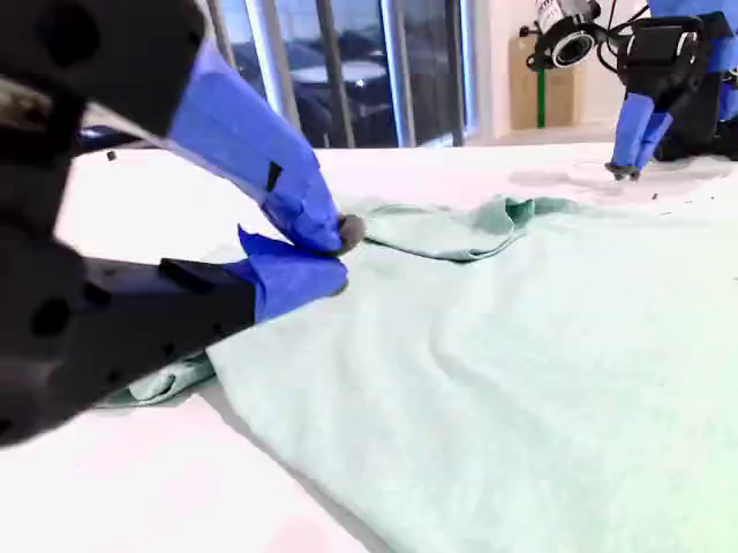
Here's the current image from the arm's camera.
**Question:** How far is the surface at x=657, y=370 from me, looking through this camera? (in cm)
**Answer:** 16.2cm.

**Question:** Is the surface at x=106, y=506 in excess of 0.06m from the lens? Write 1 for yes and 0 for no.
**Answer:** 1

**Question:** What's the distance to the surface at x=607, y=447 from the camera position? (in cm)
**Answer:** 13.6cm.

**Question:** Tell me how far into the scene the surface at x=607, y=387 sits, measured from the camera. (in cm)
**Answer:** 15.6cm.

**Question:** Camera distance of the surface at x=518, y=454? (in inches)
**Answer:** 5.4in.

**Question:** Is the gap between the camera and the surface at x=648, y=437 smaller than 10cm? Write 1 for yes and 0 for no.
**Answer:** 0

